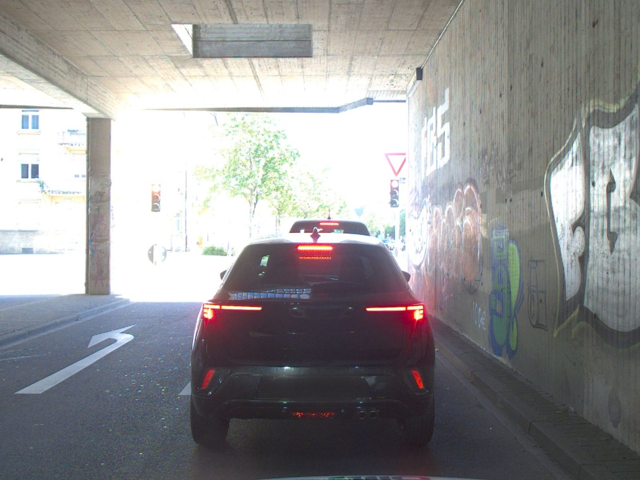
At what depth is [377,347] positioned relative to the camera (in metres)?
4.28

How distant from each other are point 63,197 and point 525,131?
45.9 m

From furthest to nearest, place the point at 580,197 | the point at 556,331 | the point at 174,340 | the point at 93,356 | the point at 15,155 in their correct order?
1. the point at 15,155
2. the point at 174,340
3. the point at 93,356
4. the point at 556,331
5. the point at 580,197

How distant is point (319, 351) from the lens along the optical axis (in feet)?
13.9

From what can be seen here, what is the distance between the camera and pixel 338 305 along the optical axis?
4.27m

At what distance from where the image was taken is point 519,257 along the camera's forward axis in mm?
7062

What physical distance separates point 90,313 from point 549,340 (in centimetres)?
894

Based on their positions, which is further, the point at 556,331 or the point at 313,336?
the point at 556,331

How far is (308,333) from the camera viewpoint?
14.1ft

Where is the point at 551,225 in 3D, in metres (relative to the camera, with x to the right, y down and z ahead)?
(2.24, -0.13, 6.17)

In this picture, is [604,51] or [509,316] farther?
[509,316]

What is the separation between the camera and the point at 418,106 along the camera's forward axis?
14.3m

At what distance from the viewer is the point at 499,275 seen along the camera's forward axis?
25.8 feet

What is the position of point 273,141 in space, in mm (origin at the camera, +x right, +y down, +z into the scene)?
(-3832, -7797, 54034)

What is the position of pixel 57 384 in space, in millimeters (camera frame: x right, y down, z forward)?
(-2692, 1410, 6734)

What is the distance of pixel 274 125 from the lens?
58323mm

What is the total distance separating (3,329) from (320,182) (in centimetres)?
6747

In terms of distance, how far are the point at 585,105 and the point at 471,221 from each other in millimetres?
4098

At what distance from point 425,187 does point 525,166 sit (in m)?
6.29

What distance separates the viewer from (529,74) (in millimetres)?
6671

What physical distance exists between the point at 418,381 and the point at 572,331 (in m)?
2.02

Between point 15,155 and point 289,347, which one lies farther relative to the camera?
point 15,155

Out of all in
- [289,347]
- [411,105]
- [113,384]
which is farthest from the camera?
[411,105]
